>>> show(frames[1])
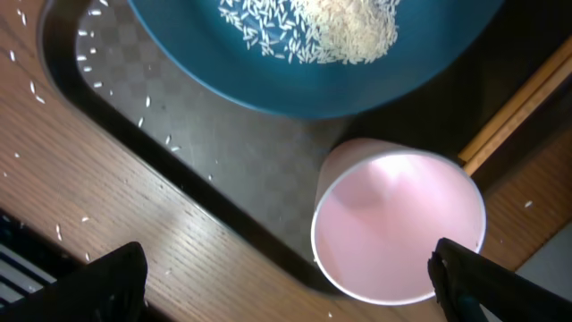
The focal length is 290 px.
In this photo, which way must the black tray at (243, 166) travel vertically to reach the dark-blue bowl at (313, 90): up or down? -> up
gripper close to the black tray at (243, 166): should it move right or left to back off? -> right
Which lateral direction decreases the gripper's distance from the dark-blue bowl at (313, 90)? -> right
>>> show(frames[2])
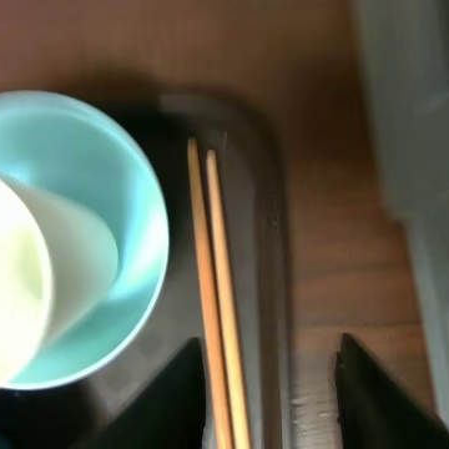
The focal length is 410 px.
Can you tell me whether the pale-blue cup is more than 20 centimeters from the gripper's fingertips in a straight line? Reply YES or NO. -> NO
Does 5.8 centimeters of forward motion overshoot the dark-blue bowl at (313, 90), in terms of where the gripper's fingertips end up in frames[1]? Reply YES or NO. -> NO
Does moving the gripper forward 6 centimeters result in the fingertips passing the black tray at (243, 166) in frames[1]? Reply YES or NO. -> NO
